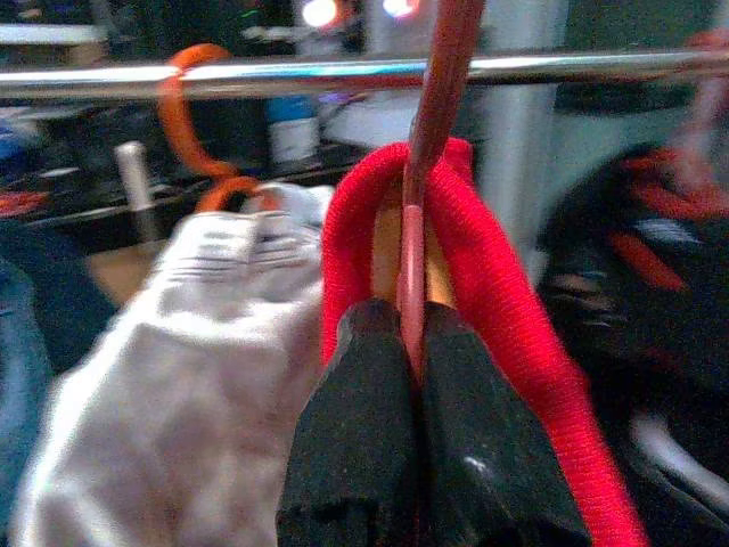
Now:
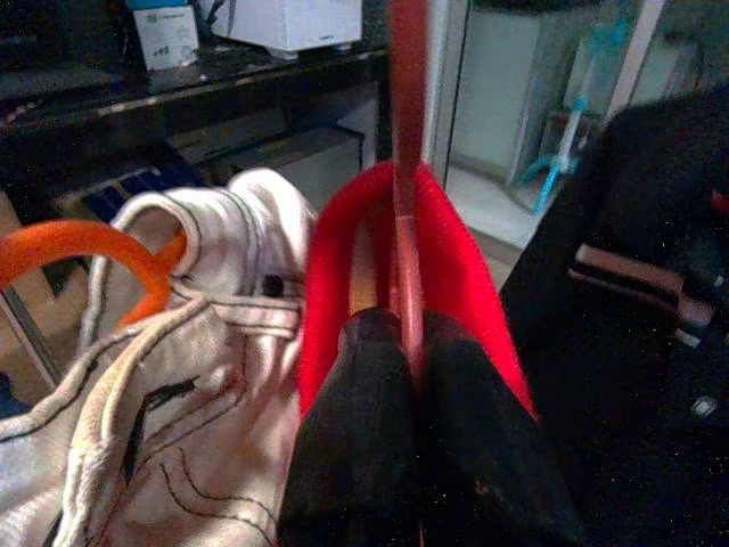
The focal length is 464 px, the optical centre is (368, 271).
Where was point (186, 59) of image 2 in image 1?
[308, 153]
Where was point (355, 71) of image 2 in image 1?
hidden
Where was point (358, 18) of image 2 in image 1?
hidden
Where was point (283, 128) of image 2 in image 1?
hidden
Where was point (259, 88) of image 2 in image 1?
hidden
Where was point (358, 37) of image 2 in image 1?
hidden
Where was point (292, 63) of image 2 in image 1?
hidden
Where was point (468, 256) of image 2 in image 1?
moved
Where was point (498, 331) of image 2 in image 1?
on the gripper
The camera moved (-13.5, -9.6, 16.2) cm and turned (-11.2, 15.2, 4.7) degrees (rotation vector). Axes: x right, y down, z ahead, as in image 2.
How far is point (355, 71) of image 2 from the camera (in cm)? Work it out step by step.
In image 1: hidden, so can't triangulate
Depth by eye ≈ 88.2 cm
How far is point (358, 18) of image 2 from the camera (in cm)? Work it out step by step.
In image 1: hidden, so can't triangulate
Depth by eye ≈ 84.4 cm
